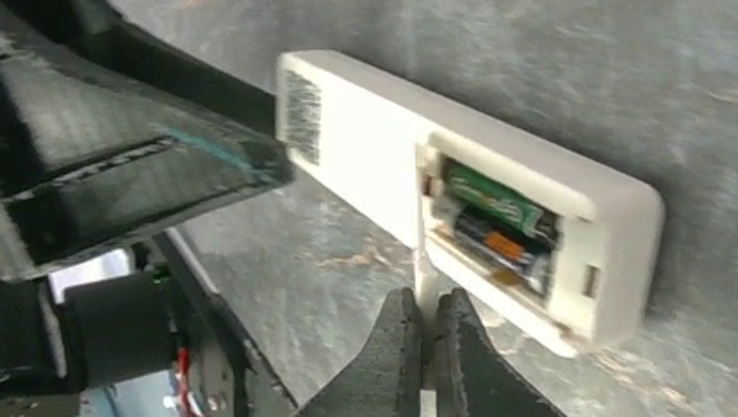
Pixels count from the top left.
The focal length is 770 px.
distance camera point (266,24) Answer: 0.313 m
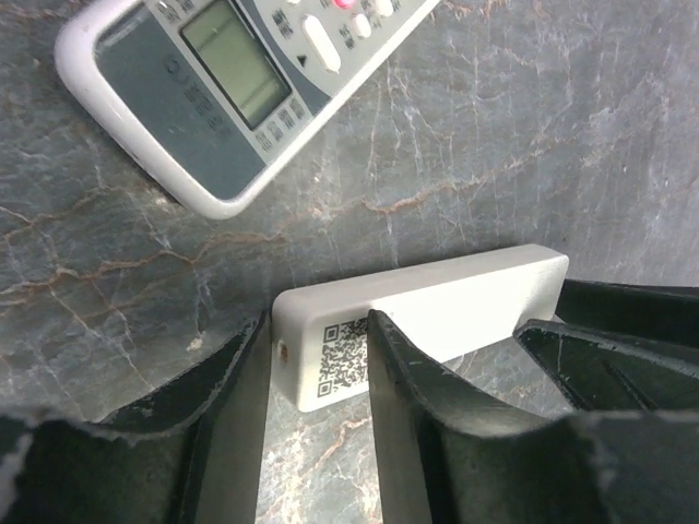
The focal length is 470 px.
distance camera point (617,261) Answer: 0.318 m
